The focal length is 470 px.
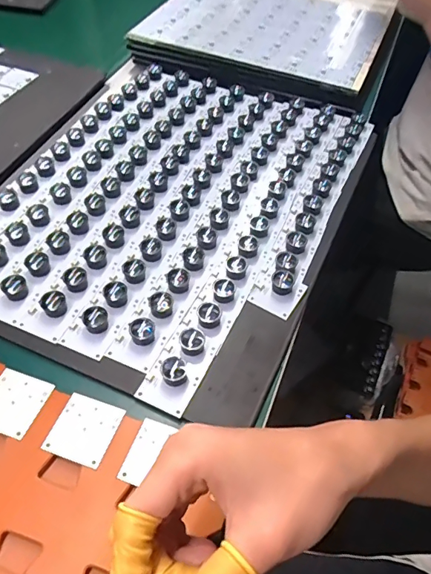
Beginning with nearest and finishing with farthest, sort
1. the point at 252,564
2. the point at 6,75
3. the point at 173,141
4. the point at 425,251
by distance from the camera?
the point at 252,564 → the point at 173,141 → the point at 6,75 → the point at 425,251

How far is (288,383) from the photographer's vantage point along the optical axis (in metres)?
0.96

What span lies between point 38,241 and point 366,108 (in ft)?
1.67

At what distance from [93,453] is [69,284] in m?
0.18

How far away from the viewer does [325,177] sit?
57.0 cm

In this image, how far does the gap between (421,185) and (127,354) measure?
2.138 feet

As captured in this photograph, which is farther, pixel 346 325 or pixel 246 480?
pixel 346 325

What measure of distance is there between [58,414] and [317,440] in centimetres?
20.3

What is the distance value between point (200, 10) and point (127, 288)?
56.5 centimetres

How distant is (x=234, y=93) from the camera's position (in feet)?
2.24

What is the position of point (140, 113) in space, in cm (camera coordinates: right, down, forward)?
(-10.1, -23.3, 64.5)

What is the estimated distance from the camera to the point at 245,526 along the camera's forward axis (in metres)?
0.20

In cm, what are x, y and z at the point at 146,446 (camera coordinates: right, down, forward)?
(-5.0, 11.5, 33.2)

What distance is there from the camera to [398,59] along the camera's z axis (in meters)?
1.00

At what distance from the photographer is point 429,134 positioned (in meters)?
0.81

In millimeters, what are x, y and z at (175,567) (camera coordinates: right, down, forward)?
(-19, 130, 211)

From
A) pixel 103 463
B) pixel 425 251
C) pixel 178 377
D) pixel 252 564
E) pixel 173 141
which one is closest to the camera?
pixel 252 564

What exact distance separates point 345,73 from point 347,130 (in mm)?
107

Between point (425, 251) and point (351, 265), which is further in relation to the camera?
point (351, 265)

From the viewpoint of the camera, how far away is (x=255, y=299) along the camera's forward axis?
18.15 inches

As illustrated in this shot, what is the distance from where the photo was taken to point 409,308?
1.47 metres

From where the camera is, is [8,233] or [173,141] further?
[173,141]

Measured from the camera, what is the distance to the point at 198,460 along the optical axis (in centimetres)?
20.7
